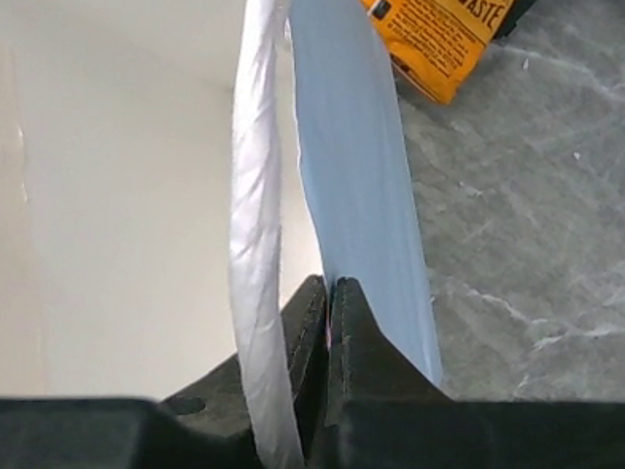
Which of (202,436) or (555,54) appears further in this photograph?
(555,54)

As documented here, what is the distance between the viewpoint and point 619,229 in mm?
450

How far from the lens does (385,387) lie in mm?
84

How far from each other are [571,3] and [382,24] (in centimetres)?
16.7

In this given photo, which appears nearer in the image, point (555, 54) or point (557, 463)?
point (557, 463)

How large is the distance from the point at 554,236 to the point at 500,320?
0.074 metres

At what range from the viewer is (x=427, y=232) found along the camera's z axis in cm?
44.2

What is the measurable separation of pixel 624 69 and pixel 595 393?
9.55 inches

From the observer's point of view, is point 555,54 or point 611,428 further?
point 555,54

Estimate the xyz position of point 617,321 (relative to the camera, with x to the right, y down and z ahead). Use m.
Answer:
(0.226, 0.065, 0.450)

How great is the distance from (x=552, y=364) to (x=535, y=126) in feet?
0.572

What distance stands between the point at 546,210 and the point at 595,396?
5.57 inches

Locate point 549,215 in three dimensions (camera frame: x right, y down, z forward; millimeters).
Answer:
(173, -14, 447)

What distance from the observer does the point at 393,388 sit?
0.083m

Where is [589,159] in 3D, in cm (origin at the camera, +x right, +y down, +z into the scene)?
(20.5, -5.5, 44.9)

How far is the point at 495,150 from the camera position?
44.5 centimetres

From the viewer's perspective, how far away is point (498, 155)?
1.459ft

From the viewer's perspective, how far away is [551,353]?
0.447 meters

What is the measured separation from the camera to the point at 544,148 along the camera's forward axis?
1.466 feet

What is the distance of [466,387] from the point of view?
17.46 inches

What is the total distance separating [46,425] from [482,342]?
43.6cm
